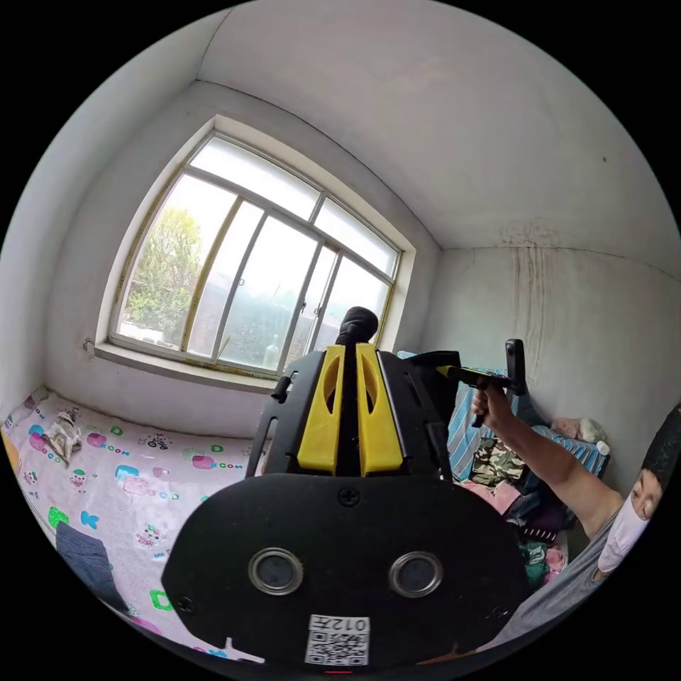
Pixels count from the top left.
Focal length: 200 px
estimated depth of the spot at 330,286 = 1.92 meters
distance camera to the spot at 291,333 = 1.74 meters
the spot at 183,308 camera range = 1.18 meters
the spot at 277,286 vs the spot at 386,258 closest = The spot at 277,286
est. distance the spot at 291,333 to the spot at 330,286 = 0.61 meters
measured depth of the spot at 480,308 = 2.13 meters
